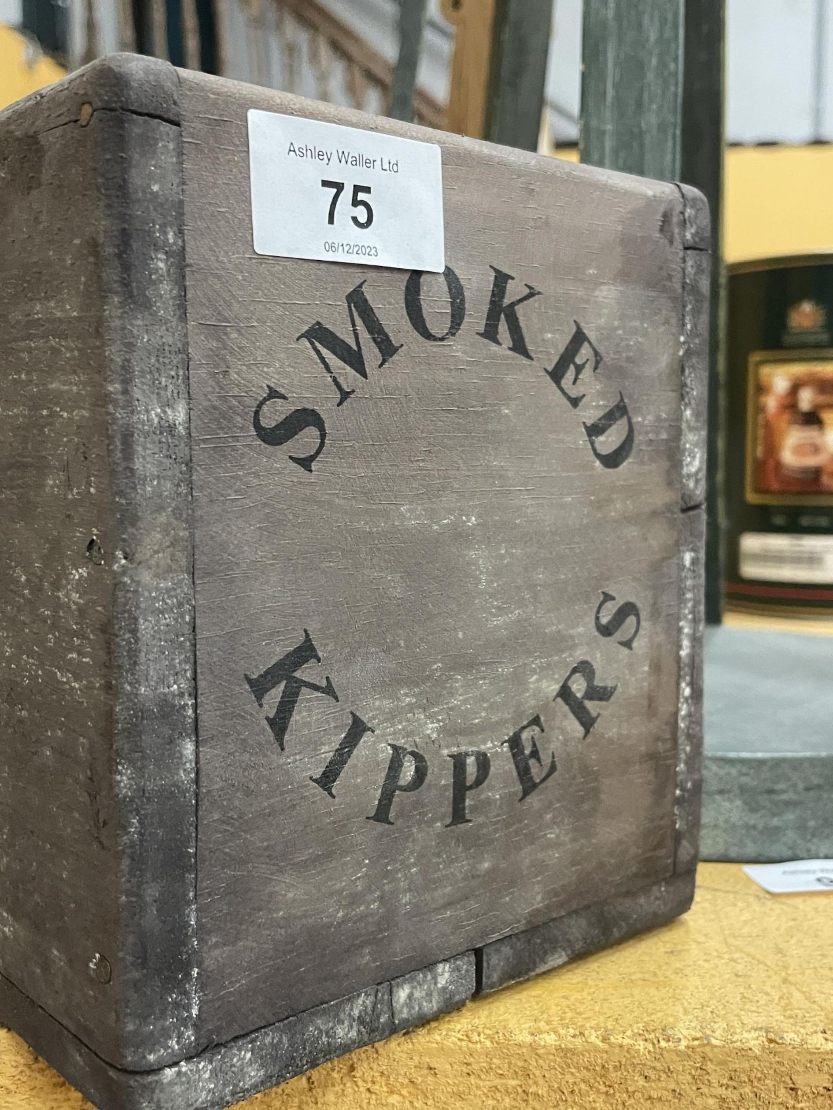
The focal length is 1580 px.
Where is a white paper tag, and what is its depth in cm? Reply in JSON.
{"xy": [345, 193], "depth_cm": 43.5}
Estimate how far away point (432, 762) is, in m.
0.462
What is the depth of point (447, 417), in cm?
45.7
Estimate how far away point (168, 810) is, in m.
0.414
